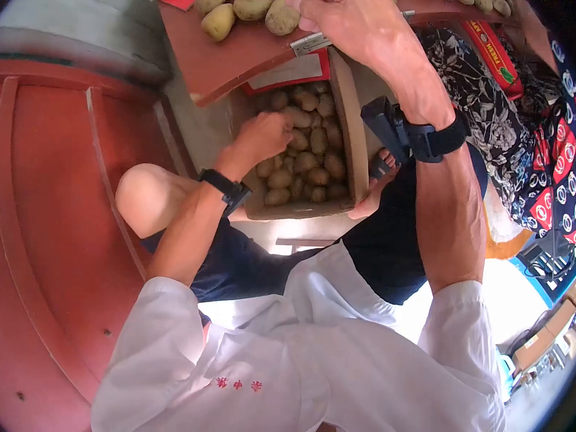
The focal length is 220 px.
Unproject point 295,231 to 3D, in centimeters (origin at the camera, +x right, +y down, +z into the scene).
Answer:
(2.5, 5.4, 77.5)

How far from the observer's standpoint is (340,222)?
2.451ft

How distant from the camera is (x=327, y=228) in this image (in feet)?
2.469

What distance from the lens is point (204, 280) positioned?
383 mm

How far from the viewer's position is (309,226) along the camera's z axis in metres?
0.762

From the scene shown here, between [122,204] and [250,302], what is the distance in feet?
0.926

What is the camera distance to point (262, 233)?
0.781 metres

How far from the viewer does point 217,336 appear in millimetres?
289

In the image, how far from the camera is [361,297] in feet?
1.213

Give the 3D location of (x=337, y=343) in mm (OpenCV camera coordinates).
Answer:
(66, 162, 244)

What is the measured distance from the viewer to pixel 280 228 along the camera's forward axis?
0.783 metres

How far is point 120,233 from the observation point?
0.413 meters

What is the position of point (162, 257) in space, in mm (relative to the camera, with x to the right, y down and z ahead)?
(-185, 61, 286)
